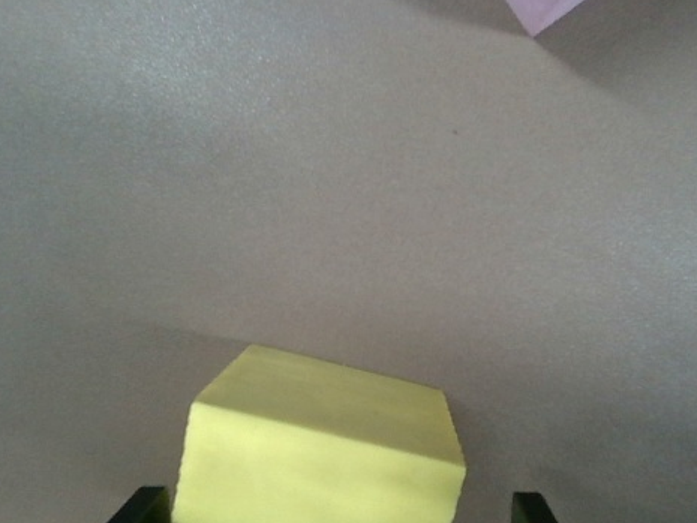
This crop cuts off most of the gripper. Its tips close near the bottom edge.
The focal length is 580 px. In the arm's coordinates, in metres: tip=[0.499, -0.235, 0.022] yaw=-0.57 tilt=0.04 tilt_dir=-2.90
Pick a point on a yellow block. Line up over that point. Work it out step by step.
Yellow block: at (318, 489)
Spot straight below the gripper: (341, 519)
Gap right in the picture: about -0.002 m
Gap up in the picture: about 0.023 m
Picture right, in the arm's axes = (cos(yaw), sin(yaw)) = (cos(-0.57), sin(-0.57)) = (0.842, -0.540)
Picture up, in the arm's axes = (-sin(yaw), cos(yaw)) = (0.540, 0.842)
Move = gap right * picture right + gap up * picture up = -0.002 * (0.842, -0.540) + 0.023 * (0.540, 0.842) = (0.011, 0.020) m
Goal = tip + move = (0.499, -0.235) + (0.011, 0.020) = (0.510, -0.215) m
Length of the move = sqrt(0.011^2 + 0.020^2) = 0.023 m
Lined up before moving (within 0.02 m)? 0.023 >= 0.02, so no
